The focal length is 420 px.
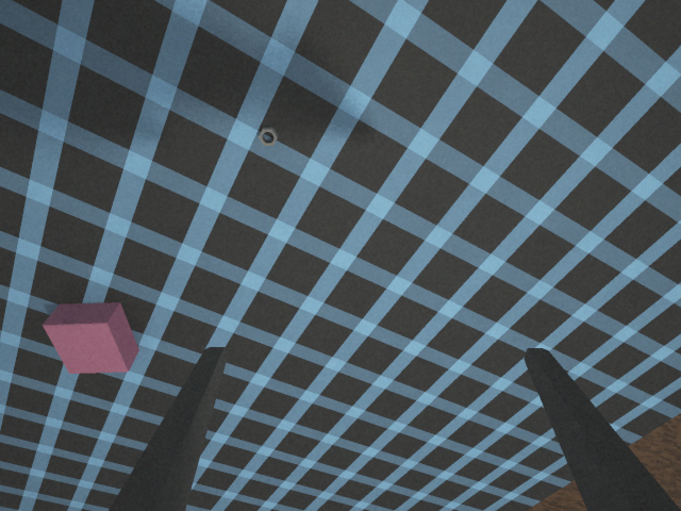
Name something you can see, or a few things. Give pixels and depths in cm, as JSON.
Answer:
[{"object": "block", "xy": [92, 338], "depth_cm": 30.5}, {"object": "nut", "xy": [265, 141], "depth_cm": 25.0}]

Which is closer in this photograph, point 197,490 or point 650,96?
point 650,96

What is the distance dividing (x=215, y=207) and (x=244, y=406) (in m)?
0.207

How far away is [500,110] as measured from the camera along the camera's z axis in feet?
0.808

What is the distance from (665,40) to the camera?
0.748 ft

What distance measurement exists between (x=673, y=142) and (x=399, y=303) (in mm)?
204

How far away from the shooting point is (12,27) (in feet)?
0.710

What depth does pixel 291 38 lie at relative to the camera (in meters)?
0.223

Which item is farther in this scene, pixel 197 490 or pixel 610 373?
pixel 197 490

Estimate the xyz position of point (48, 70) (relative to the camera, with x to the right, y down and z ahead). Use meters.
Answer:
(-0.159, -0.101, 0.228)

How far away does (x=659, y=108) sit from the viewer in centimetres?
24.8

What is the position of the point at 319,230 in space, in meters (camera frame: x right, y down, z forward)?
(-0.014, -0.017, 0.288)

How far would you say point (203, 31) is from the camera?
220 mm

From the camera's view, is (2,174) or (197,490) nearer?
(2,174)

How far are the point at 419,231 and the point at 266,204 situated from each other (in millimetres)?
106

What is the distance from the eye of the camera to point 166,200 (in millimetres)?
273

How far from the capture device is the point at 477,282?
0.317 meters

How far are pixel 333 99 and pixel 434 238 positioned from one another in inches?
4.64
